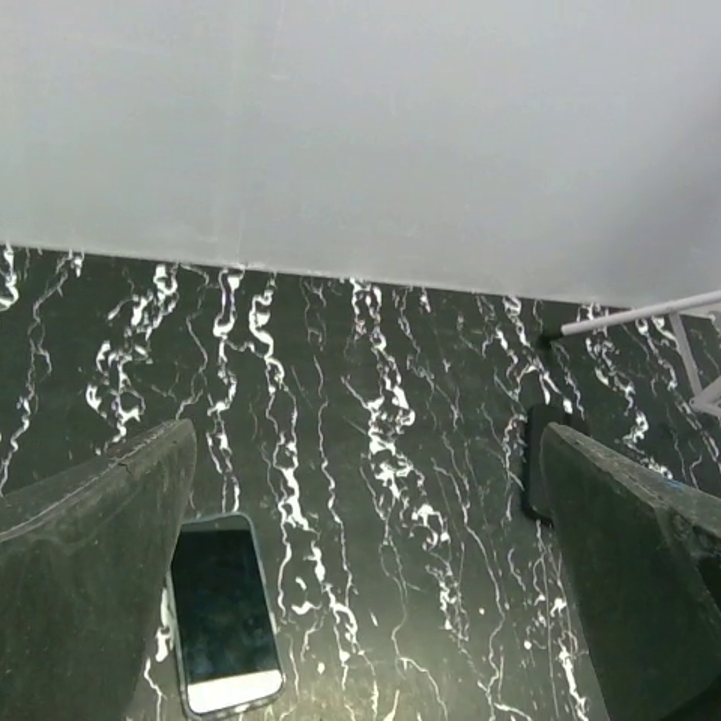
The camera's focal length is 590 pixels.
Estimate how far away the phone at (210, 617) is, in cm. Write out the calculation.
Actual size: about 7.0 cm
Opposite edges: (176, 624), (268, 607)
Size in the image = sqrt((268 - 176)^2 + (624 - 607)^2) = 94 px
Distance = focal length * actual size / size in the image = 590 * 7.0 / 94 = 43.9 cm
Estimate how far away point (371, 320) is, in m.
0.71
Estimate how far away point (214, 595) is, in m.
0.46
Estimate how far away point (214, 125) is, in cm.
56.8
